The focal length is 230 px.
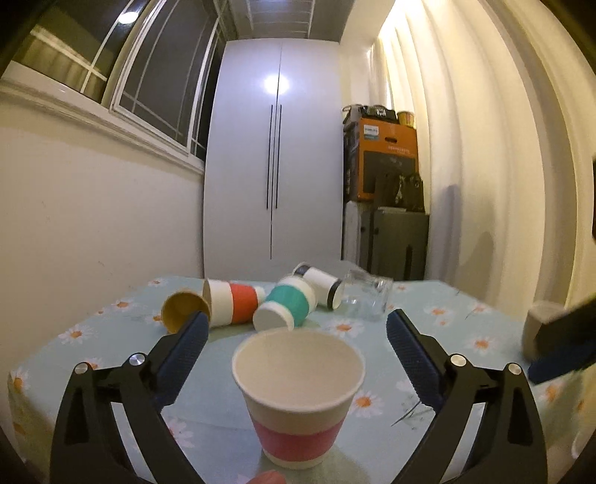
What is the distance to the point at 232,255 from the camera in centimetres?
168.2

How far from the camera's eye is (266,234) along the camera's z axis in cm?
167.5

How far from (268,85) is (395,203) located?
135.3cm

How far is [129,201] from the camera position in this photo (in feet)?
2.52

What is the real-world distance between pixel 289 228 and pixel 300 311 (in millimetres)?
1380

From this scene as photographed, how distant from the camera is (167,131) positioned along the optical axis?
1.05 meters

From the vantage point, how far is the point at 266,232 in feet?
5.49

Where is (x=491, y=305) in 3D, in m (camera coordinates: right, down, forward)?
(0.870, 0.257, 0.752)

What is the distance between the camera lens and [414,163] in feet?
4.40

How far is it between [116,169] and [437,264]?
5.132ft

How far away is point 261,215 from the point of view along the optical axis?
65.09 inches

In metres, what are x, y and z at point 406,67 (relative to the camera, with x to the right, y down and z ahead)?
(0.826, -1.402, 1.220)

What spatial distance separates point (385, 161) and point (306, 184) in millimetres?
593

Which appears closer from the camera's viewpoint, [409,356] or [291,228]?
[409,356]

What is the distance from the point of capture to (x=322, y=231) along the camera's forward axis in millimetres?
1697

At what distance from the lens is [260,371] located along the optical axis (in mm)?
111

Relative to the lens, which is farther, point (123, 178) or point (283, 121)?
point (283, 121)

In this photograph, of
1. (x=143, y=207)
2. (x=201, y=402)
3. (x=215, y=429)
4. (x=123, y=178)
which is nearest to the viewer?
(x=215, y=429)

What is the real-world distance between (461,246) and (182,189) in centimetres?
160.5

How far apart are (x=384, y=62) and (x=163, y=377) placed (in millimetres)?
2487

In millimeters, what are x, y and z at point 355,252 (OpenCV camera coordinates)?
(381, 27, 1522)

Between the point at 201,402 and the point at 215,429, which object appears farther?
the point at 201,402

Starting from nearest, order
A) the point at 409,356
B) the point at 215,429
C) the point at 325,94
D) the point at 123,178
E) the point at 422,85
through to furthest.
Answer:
the point at 409,356 < the point at 215,429 < the point at 123,178 < the point at 422,85 < the point at 325,94
